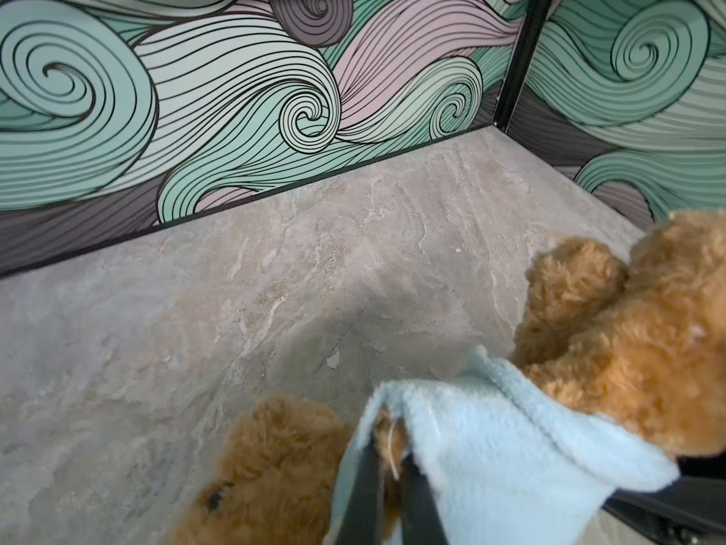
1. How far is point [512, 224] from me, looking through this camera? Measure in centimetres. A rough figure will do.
51
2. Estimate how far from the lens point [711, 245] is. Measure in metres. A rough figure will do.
0.11
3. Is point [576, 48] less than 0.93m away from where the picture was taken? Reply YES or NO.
YES
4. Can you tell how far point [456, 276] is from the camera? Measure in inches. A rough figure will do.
17
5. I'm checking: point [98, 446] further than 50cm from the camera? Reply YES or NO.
NO
